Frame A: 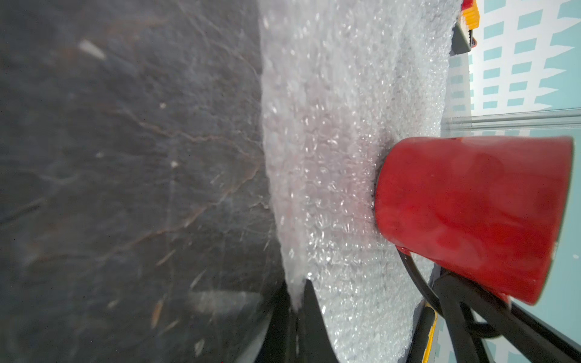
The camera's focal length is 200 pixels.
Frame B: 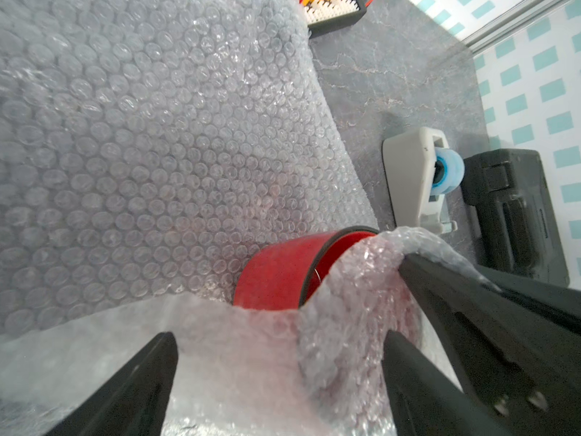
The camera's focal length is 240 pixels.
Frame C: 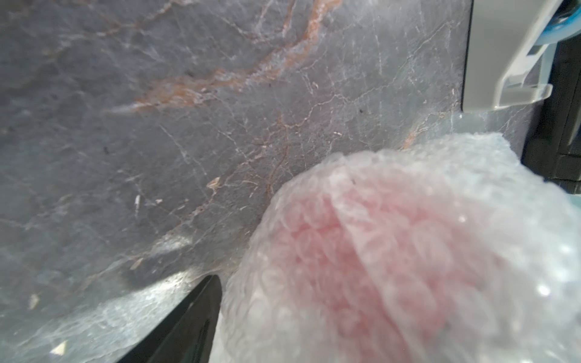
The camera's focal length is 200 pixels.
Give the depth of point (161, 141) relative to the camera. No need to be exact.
9 centimeters

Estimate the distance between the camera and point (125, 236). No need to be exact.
9 centimeters

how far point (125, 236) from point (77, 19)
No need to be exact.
8 centimeters

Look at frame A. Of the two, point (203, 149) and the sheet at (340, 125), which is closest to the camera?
point (203, 149)

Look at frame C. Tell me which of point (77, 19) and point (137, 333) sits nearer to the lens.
point (77, 19)

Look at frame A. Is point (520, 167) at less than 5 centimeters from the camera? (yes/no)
no

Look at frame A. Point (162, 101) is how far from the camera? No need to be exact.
5 centimeters

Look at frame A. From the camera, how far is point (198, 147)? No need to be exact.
6 centimeters

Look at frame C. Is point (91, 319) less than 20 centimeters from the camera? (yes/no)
yes

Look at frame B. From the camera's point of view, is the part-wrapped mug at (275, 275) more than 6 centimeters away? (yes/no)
yes

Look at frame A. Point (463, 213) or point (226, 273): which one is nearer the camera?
point (226, 273)

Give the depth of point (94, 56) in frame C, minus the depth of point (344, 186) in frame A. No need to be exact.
-4 centimeters

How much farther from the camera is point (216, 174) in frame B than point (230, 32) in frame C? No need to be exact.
9 centimeters

